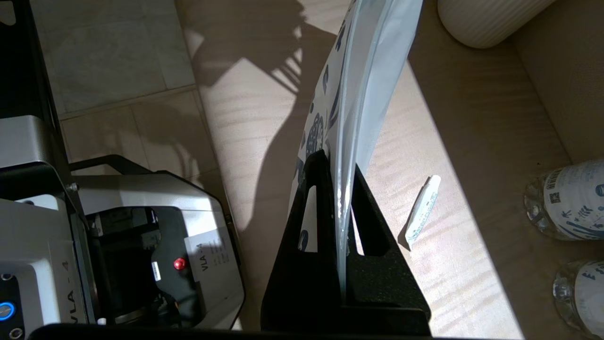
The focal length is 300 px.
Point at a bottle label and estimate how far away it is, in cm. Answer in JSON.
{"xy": [573, 189], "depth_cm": 25.5}
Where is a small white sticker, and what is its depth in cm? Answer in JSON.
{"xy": [154, 263], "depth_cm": 68.2}
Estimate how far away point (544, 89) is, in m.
0.339
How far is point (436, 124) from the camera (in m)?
0.304
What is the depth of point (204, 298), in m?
0.685
